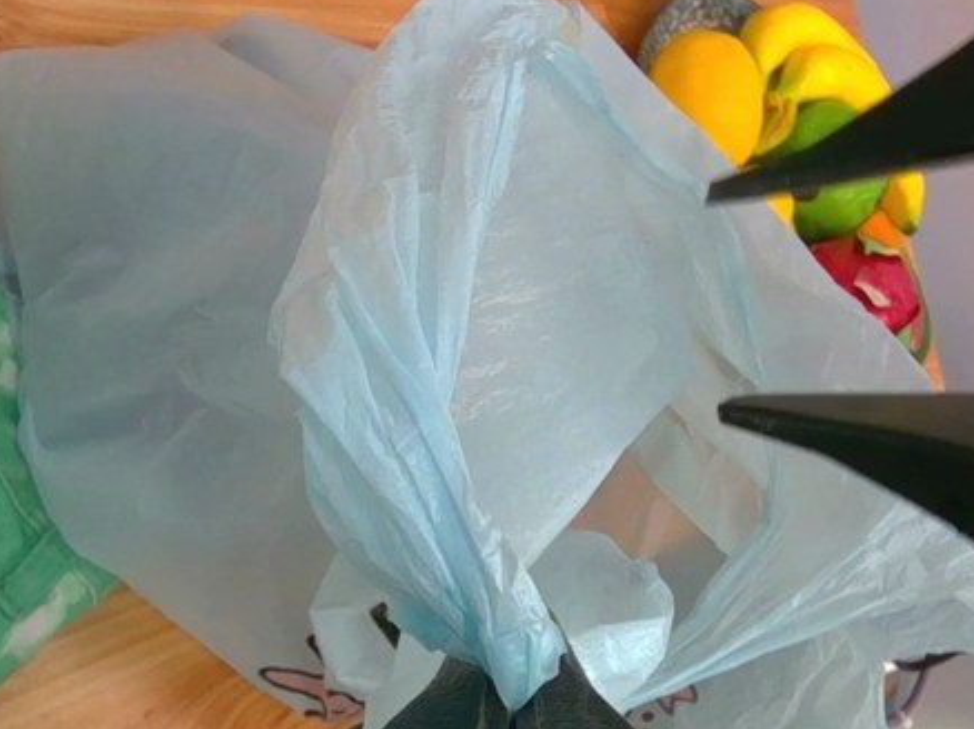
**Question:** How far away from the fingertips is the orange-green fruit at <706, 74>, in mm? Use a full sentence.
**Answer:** Measured from the fingertips, the orange-green fruit at <706, 74> is 425mm away.

